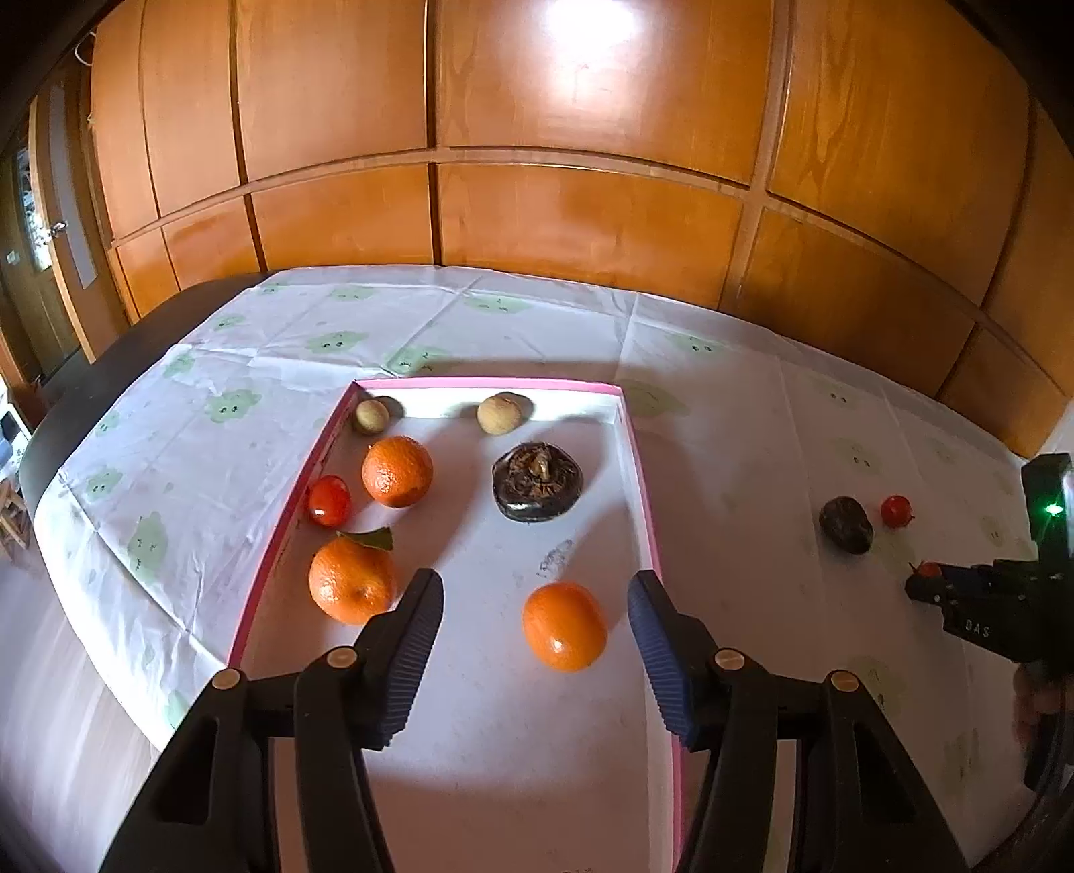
What's the depth of the pink-rimmed white tray seen at [636, 484] in this frame? -> approx. 21.3 centimetres
need width of the dark fruit seen at [538, 481] -> approx. 4.9 centimetres
How much is the distance from the pink-rimmed white tray seen at [636, 484] to the dark fruit seen at [538, 481]? -> approx. 5.2 centimetres
Tell me the distance from the viewpoint to the small tomato seen at [329, 501]. -> approx. 20.2 centimetres
